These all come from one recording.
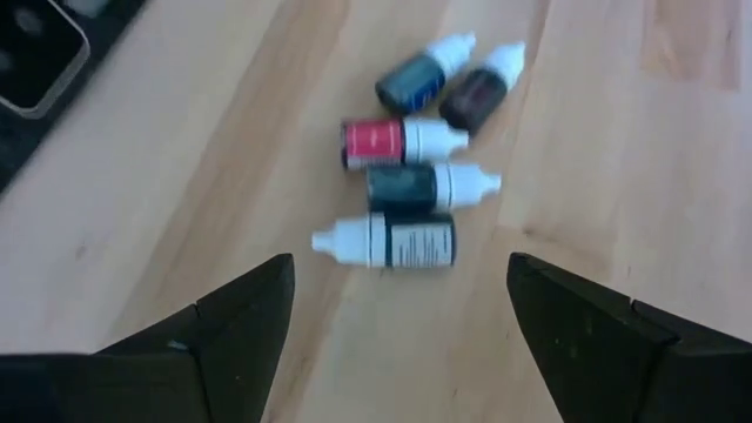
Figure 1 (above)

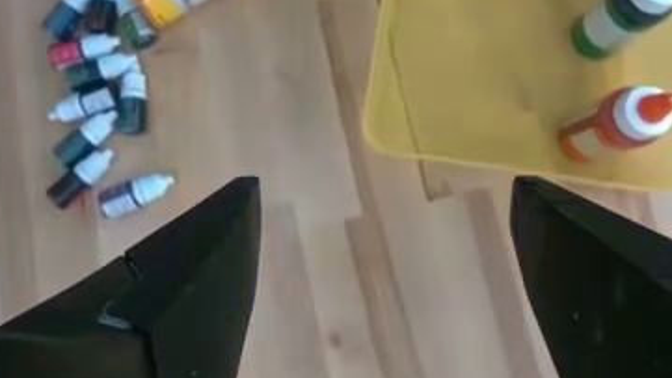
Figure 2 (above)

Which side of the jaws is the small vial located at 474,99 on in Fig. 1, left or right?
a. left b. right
b

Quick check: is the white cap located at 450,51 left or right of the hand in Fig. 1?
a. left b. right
b

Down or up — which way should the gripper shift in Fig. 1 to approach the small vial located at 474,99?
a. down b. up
b

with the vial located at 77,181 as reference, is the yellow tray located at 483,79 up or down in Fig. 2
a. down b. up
b

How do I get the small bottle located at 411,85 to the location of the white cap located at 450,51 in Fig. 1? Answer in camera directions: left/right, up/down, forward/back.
1.6 cm right / 1.7 cm up / 0.7 cm forward

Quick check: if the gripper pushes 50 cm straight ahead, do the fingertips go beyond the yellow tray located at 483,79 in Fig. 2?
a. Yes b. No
a

